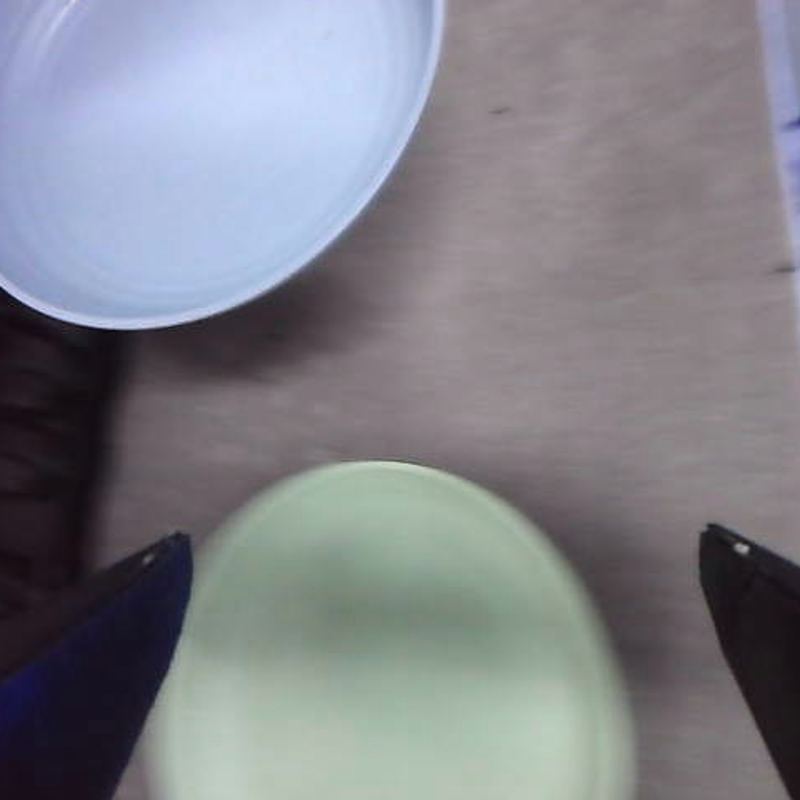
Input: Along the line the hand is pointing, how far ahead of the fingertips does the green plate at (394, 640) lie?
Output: 0.158m
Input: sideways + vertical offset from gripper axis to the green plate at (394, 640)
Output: 0.024m to the left / 0.135m down
